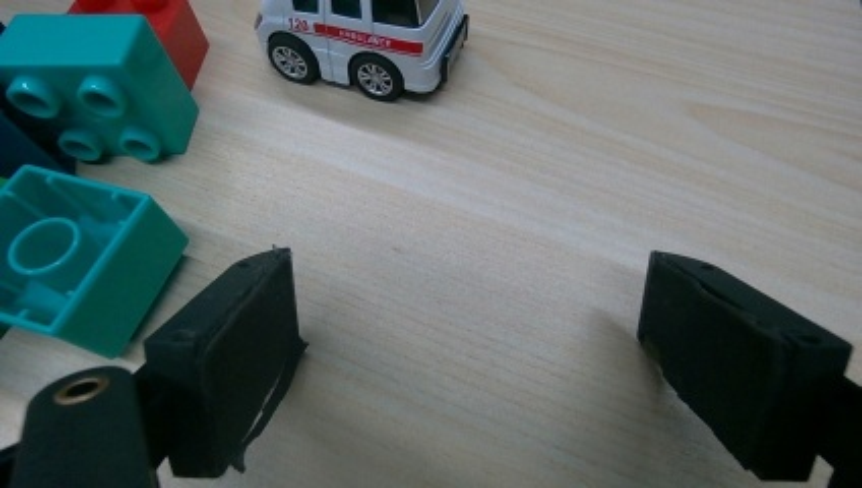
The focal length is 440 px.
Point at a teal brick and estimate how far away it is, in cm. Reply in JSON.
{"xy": [94, 242], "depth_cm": 9.2}
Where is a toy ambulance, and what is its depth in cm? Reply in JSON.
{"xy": [375, 45], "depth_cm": 12.5}
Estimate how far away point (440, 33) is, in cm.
12.8
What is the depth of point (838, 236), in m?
0.118
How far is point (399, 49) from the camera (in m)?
0.124
